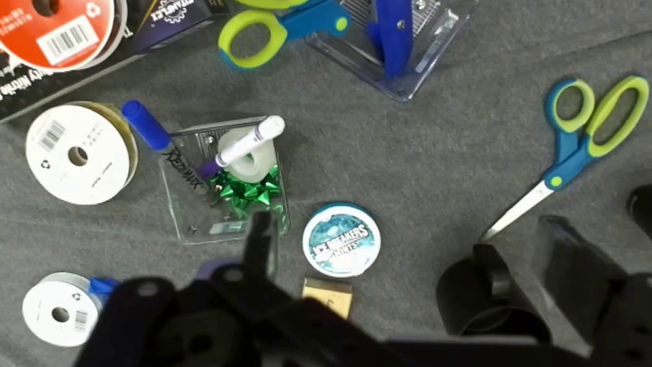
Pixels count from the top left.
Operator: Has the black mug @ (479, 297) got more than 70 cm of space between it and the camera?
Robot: Nope
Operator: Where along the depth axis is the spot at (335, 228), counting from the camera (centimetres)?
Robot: 47.8
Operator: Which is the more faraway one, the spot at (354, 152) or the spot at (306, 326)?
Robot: spot at (354, 152)
